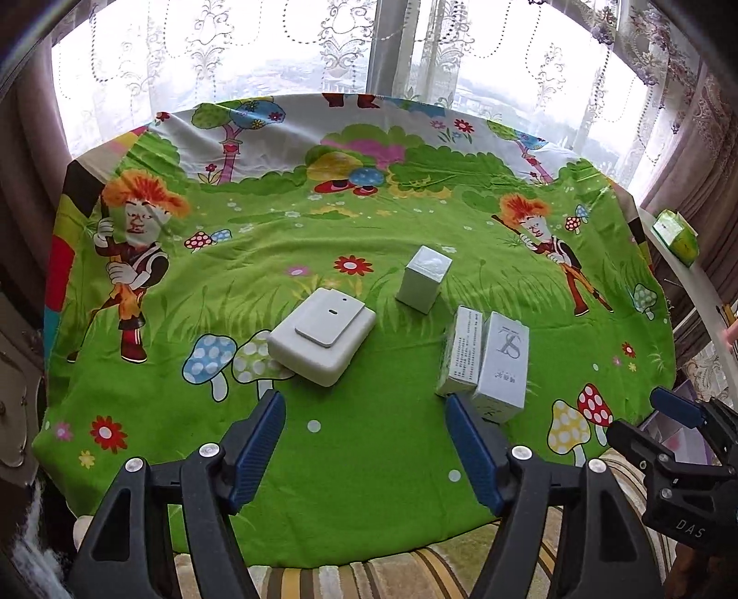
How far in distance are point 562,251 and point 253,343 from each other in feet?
1.539

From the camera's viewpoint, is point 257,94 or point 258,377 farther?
point 257,94

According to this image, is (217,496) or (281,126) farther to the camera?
(281,126)

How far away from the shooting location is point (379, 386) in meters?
0.222

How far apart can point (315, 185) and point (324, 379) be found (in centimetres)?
31.3

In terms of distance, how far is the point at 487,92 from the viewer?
42.3 centimetres

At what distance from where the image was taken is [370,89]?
43.1cm

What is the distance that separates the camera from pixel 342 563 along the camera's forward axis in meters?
0.136

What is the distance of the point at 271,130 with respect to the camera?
0.372 m

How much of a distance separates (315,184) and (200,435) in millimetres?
366

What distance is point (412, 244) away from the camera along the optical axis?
333 millimetres

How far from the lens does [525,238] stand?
38.7 cm

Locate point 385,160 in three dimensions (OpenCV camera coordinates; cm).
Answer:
(3.6, -26.7, 42.6)

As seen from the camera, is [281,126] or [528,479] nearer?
[528,479]

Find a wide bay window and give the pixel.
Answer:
[396, 50]

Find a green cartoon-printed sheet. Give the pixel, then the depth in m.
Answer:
(285, 239), 0.318 m

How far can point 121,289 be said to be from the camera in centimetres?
22.6

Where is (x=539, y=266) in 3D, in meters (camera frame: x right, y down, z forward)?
(0.252, -0.075, 0.348)

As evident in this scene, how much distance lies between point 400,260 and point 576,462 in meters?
0.286
